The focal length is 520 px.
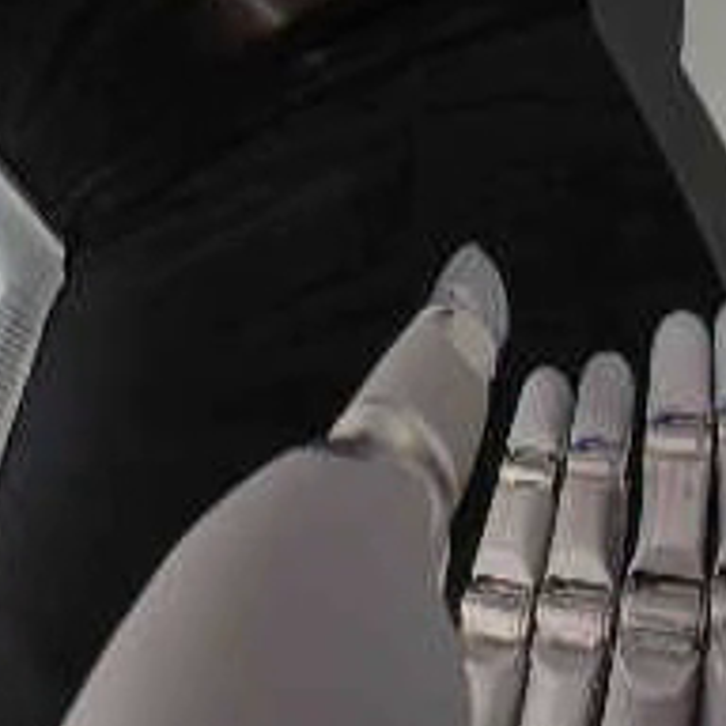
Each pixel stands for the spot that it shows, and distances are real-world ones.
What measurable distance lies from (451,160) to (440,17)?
365 mm

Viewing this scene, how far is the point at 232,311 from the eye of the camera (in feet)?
3.517

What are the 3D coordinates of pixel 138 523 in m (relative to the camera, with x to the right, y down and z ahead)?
(-0.460, 0.243, 0.964)

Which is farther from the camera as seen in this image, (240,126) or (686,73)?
(240,126)

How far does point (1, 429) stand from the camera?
1.439m

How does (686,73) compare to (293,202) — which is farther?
(293,202)

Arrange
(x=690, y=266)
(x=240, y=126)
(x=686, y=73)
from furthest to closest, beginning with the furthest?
(x=240, y=126) > (x=690, y=266) > (x=686, y=73)

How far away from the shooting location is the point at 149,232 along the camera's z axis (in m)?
1.425

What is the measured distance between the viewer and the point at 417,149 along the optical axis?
1015mm

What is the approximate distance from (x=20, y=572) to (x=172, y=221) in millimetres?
852

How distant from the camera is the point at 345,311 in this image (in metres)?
0.915

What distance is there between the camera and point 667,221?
704mm

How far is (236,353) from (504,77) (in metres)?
0.700

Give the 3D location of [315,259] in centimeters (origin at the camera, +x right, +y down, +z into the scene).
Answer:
(-9.2, -16.5, 101.3)

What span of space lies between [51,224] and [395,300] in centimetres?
146.6

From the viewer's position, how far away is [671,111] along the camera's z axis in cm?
47.4

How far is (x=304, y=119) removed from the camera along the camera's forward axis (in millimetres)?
1259

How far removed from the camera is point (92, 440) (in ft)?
3.798

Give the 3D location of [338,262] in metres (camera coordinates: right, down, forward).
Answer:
(-0.047, -0.153, 0.978)

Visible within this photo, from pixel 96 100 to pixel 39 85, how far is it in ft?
0.669

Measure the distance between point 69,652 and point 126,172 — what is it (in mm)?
1132

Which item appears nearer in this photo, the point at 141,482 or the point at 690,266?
the point at 690,266

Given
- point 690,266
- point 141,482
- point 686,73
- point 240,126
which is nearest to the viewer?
point 686,73
